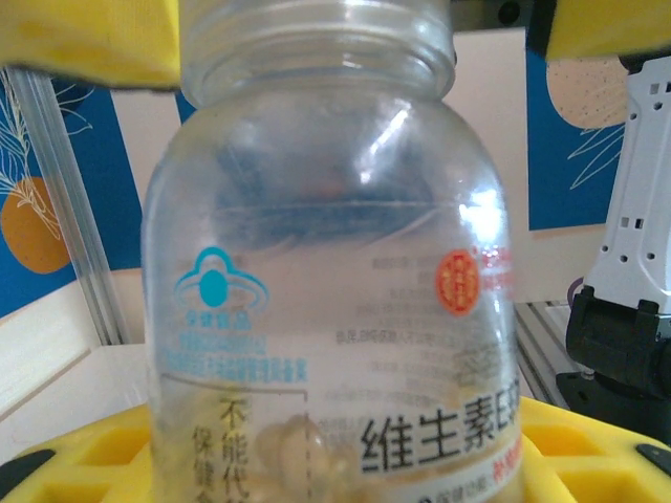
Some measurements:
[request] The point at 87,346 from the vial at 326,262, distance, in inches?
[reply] 33.7
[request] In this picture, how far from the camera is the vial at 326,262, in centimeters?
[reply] 5.1
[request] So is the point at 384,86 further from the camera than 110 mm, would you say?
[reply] no
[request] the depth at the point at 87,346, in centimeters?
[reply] 75.5
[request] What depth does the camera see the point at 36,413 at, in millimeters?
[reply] 574
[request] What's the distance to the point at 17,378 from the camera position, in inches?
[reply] 24.3
